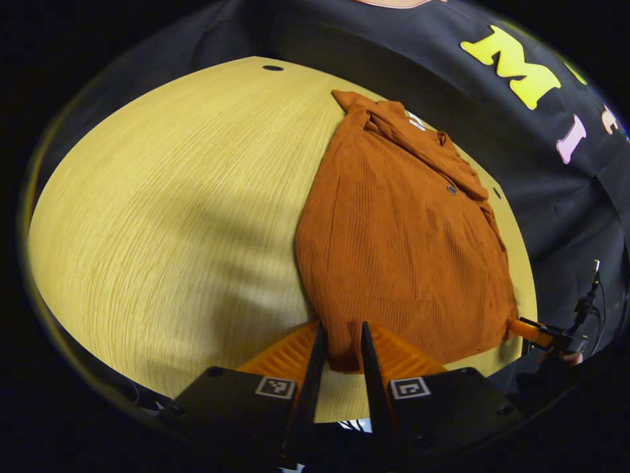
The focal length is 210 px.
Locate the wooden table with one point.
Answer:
(158, 217)

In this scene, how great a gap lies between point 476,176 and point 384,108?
0.281 metres

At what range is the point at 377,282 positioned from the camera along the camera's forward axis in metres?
0.151

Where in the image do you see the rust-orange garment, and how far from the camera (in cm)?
(402, 236), 18.2 cm

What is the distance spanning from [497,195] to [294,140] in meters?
0.716

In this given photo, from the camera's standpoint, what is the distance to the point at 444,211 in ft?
0.749

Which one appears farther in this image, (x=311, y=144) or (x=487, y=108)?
(x=487, y=108)

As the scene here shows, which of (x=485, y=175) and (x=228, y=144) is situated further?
(x=485, y=175)

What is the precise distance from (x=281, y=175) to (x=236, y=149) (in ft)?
0.174

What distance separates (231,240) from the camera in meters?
0.131

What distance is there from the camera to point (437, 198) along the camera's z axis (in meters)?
0.239

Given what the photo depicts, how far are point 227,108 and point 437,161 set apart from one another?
31.8cm

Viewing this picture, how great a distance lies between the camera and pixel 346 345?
0.398ft

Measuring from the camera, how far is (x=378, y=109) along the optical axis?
0.933 ft

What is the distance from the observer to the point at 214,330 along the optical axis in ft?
0.332

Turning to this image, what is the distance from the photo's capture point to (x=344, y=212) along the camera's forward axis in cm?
17.1

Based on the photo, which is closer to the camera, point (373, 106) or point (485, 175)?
point (373, 106)

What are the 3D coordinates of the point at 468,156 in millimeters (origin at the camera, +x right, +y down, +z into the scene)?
(521, -329, 536)

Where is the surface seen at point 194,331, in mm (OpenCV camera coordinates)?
(-73, 60, 96)
